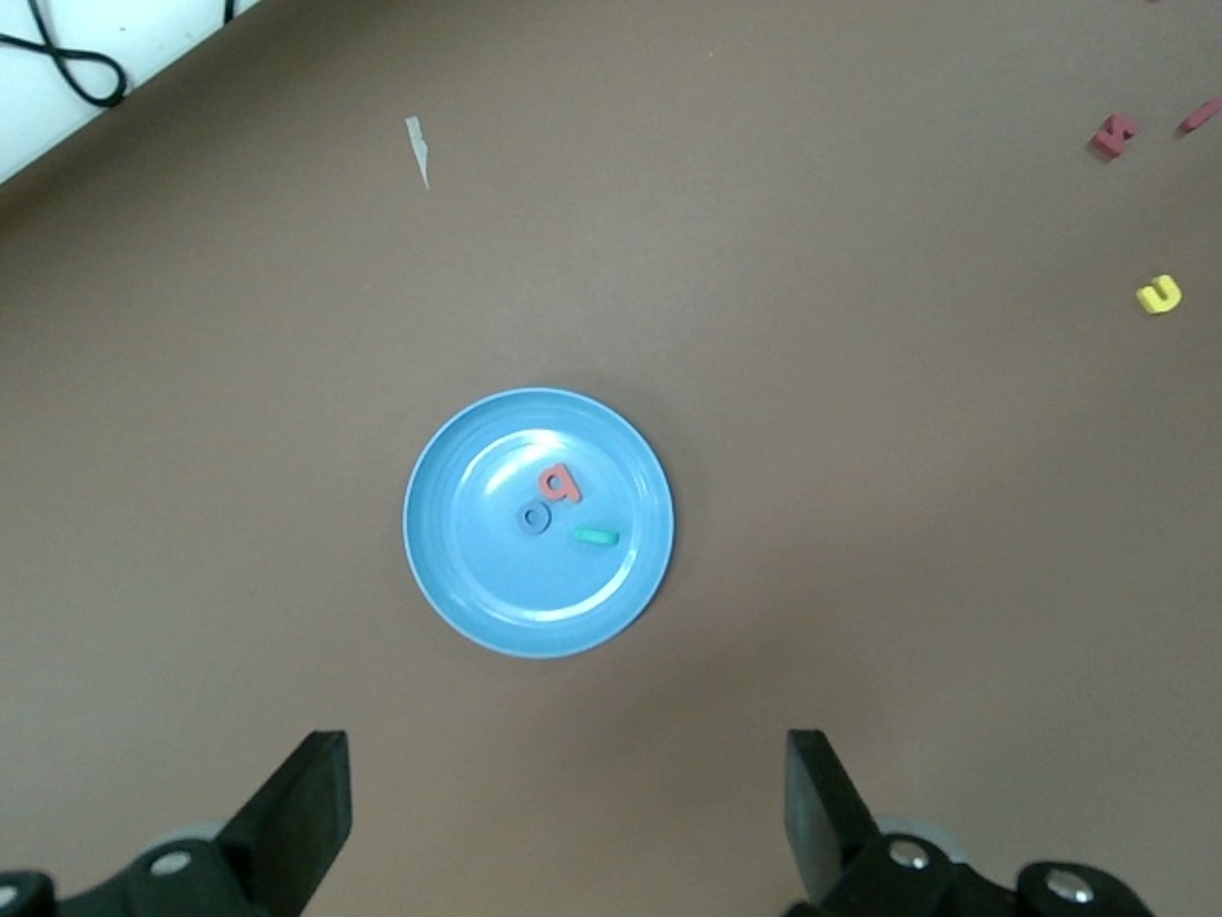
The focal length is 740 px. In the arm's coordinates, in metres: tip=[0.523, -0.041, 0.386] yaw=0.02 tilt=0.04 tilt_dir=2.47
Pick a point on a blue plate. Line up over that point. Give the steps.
Blue plate: at (537, 507)
Where the gripper would land: (621, 519)
Offset right in the image: about -0.064 m
Offset up in the image: about 0.009 m
Image right, in the arm's axes = (cos(yaw), sin(yaw)) = (cos(0.02), sin(0.02)) = (1.000, 0.020)
Image up, in the arm's axes = (-sin(yaw), cos(yaw)) = (-0.020, 1.000)
Move = offset right * image right + offset up * image up = -0.064 * (1.000, 0.020) + 0.009 * (-0.020, 1.000) = (-0.064, 0.008) m
Goal = tip + move = (0.523, -0.041) + (-0.064, 0.008) = (0.459, -0.033) m
Distance to move = sqrt((-0.064)^2 + 0.008^2) = 0.064 m
Lined up already (within 0.02 m)? 0.064 >= 0.02, so no
